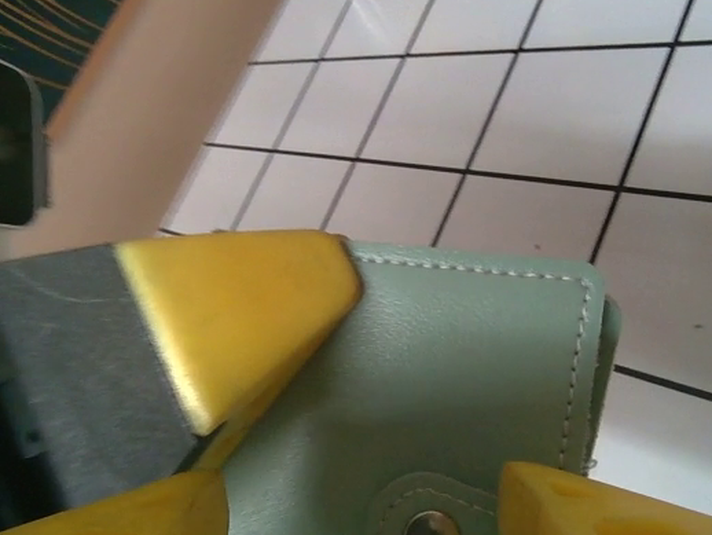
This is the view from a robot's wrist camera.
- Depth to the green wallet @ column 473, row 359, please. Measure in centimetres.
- about 9.2 centimetres
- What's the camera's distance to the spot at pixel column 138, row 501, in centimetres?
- about 7.5 centimetres
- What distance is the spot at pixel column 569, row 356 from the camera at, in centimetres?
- about 8.8 centimetres
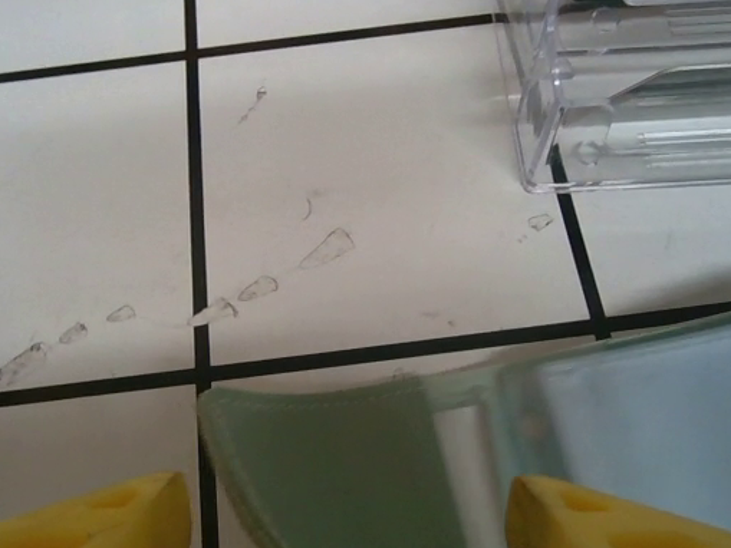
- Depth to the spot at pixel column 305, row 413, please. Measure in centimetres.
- about 13.4 centimetres
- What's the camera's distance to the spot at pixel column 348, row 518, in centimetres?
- about 12.3 centimetres
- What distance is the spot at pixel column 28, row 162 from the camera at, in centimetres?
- about 16.0 centimetres
